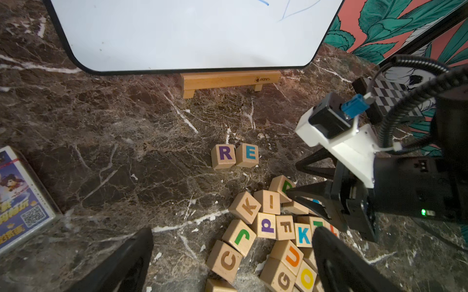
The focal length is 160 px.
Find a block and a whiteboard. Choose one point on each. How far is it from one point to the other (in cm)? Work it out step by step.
Block: at (239, 235), depth ≈ 21.0 cm
Whiteboard: at (121, 37), depth ≈ 18.4 cm
Offset across the image ≈ 26.0 cm
Depth offset = 21.0 − 18.4 = 2.6 cm
Total distance = √(offset across the image² + depth offset²) = √(26.0² + 2.6²) = 26.1 cm
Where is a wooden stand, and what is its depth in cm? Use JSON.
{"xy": [194, 81], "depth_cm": 23.9}
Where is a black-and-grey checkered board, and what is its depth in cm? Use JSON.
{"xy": [389, 91], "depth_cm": 54.7}
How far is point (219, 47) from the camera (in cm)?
24.6
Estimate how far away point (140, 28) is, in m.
0.187
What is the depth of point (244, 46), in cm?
26.4
